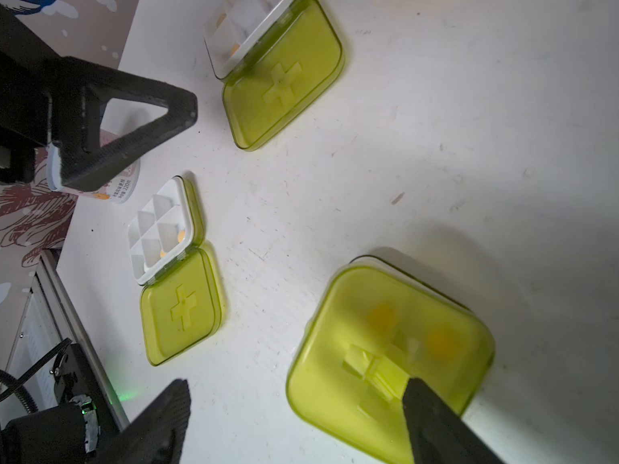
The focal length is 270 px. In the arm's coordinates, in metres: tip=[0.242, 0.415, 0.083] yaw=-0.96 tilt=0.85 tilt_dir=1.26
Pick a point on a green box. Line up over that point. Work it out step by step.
Green box: pixel (388, 360)
Where the gripper would land: (368, 356)
Gap right in the picture ≈ 0.018 m
Gap up in the picture ≈ 0.005 m
Picture right, in the arm's axes = (cos(yaw), sin(yaw)) = (cos(-0.96), sin(-0.96)) = (0.574, -0.819)
Picture up, in the arm's axes = (-sin(yaw), cos(yaw)) = (0.819, 0.574)
Move = gap right · picture right + gap up · picture up = 0.018 · (0.574, -0.819) + 0.005 · (0.819, 0.574) = (0.014, -0.012) m
New position = tip + move = (0.242, 0.415) + (0.014, -0.012) = (0.256, 0.403) m
Length of the move = √(0.014² + (-0.012)²) = 0.018 m
Lined up before moving (within 0.02 m)? 0.018 < 0.02, so yes
